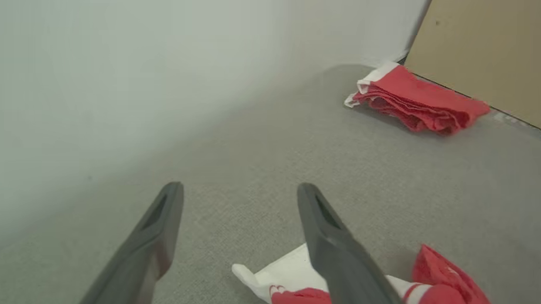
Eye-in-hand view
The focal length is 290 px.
> Which is at less depth: the surface at (476, 0) or the surface at (342, 160)?
A) the surface at (476, 0) B) the surface at (342, 160)
B
> Which is at less depth: the surface at (416, 8) or the surface at (95, 187)?
A) the surface at (95, 187) B) the surface at (416, 8)
A
> Which is at less depth: the surface at (353, 256) or the surface at (463, 287)?
A) the surface at (353, 256) B) the surface at (463, 287)
A
> In this photo, does the surface at (288, 128) lie less than 530 mm from the point the shot was taken from?
A) Yes B) No
A
> Estimate, in the real 3D scene, the distance from the surface at (288, 128) to the surface at (353, 256).
A) 238 mm B) 344 mm
B
> What's the spatial distance between the surface at (463, 287) and the surface at (342, 160)?
A) 92 mm B) 131 mm C) 187 mm D) 64 mm
C
